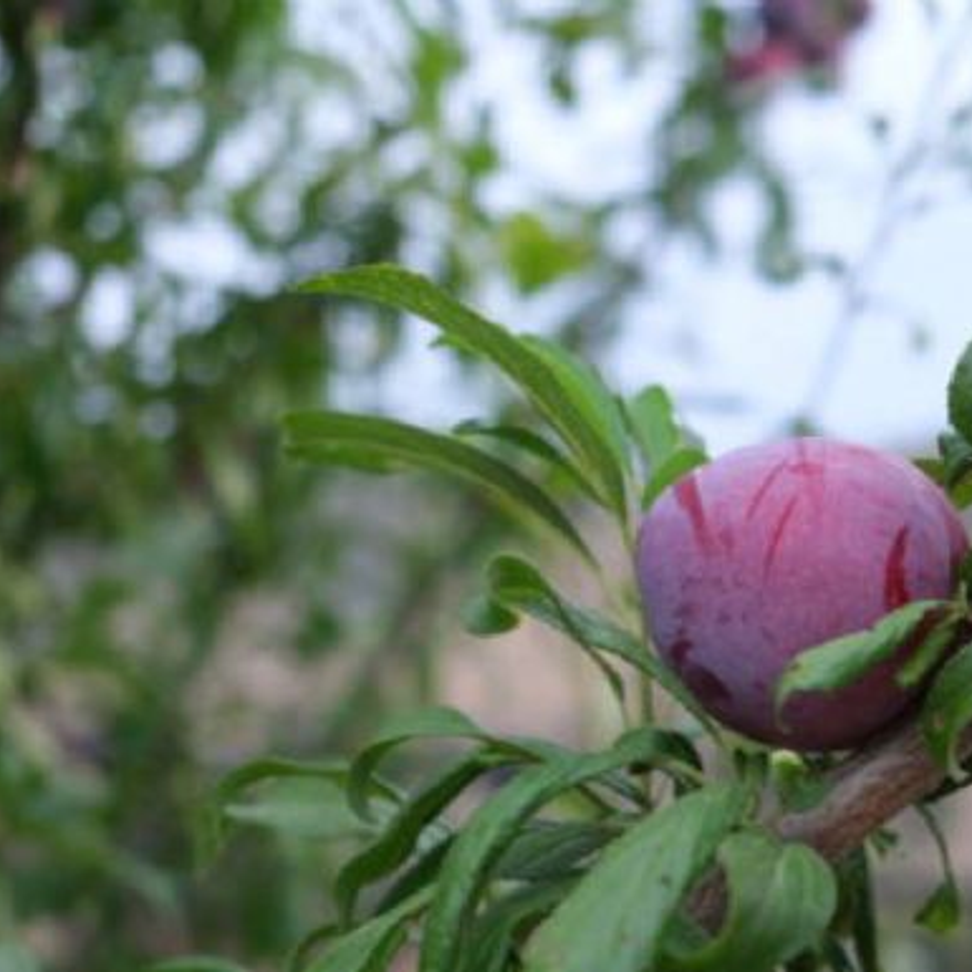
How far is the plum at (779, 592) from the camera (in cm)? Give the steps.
Endpoints: (635, 553), (966, 553)
Actual size ~ 6.6 cm
Apparent size = 966 - 635 = 331 px
Focal length ~ 2130 px
Distance from the camera = focal length * actual size / apparent size = 2130 * 6.6 / 331 = 42.5 cm
